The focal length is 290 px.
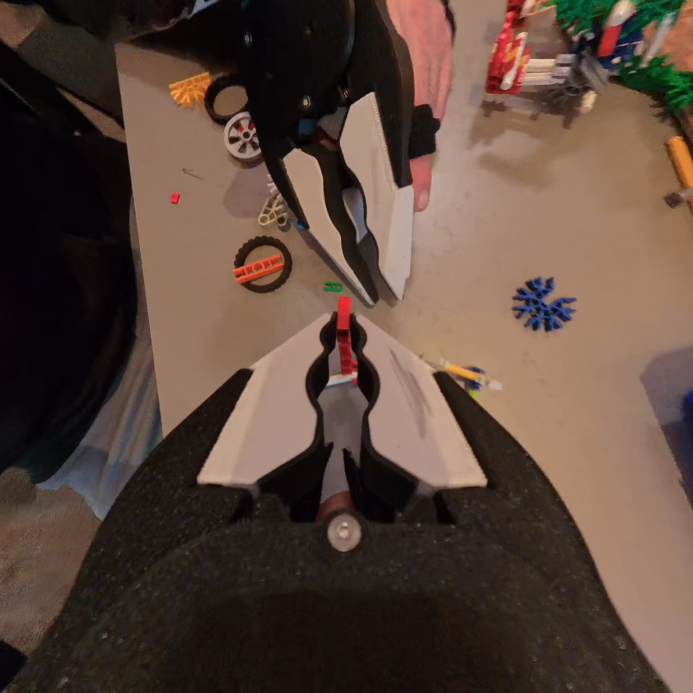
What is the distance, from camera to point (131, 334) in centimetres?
36.8

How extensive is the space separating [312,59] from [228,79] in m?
0.18

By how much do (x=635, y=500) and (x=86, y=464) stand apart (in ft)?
1.81

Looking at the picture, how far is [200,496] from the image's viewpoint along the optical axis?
60 millimetres

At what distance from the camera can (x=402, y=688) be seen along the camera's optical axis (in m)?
0.04

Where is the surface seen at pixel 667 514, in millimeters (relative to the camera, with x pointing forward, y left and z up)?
(176, -195, -102)

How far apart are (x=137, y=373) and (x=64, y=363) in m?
0.08

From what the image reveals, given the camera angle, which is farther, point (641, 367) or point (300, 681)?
point (641, 367)

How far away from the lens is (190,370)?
22.6 cm

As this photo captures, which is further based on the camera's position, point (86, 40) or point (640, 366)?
point (86, 40)

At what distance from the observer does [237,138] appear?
0.798 feet

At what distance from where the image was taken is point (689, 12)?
0.663 feet

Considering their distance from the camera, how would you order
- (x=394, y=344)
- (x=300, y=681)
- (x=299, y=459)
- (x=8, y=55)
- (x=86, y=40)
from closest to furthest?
(x=300, y=681) < (x=299, y=459) < (x=394, y=344) < (x=86, y=40) < (x=8, y=55)

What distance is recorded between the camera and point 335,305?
0.22 meters

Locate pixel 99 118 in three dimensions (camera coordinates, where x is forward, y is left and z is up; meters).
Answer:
(0.654, 0.556, 0.512)

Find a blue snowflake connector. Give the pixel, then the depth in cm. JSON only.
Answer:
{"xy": [544, 304], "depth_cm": 19.6}

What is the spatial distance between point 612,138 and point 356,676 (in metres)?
0.32

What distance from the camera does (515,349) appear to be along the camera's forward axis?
20.0 cm
